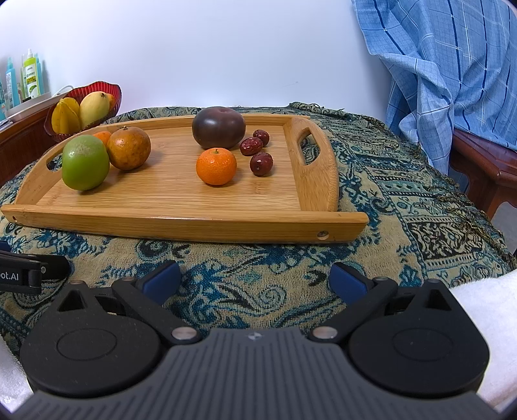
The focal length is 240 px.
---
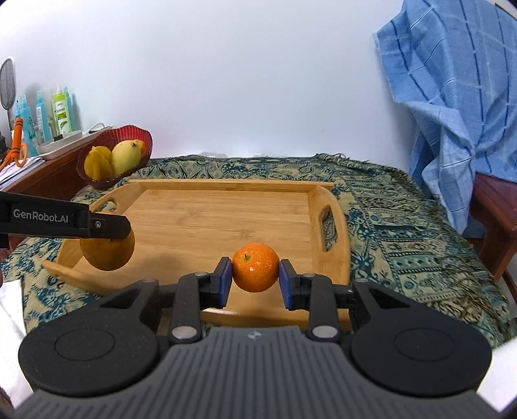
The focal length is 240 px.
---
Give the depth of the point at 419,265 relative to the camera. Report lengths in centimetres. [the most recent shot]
24.5cm

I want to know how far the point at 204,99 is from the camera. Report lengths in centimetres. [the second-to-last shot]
65.3cm

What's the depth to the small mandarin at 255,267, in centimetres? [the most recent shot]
14.2cm

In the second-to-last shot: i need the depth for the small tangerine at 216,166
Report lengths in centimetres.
20.7cm

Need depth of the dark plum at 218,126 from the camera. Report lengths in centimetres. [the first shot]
26.2cm

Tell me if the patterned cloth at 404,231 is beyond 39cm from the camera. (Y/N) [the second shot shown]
N

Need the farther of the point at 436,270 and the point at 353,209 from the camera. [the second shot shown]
The point at 353,209

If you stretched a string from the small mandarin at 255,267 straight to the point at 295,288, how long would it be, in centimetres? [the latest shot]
4.5cm

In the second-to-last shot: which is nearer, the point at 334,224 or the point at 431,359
The point at 431,359

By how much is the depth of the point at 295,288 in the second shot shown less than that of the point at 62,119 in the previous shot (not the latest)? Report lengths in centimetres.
27.0cm

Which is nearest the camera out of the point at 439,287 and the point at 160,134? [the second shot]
The point at 439,287

